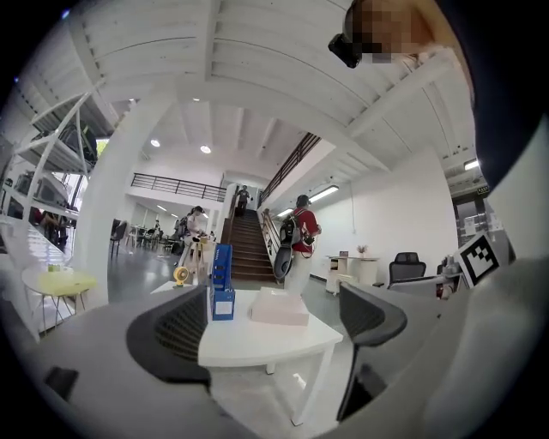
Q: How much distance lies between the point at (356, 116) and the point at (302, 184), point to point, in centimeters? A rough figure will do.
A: The distance is about 187 centimeters.
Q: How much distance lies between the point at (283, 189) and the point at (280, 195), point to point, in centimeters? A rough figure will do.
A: The distance is about 28 centimeters.
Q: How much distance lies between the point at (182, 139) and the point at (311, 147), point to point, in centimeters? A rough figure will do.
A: The distance is about 780 centimeters.
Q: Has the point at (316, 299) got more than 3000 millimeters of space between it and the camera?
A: No.
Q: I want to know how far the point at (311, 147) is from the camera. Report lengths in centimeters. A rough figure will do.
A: I'd estimate 273 centimeters.
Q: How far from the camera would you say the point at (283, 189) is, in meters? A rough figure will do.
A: 3.65 meters or so.
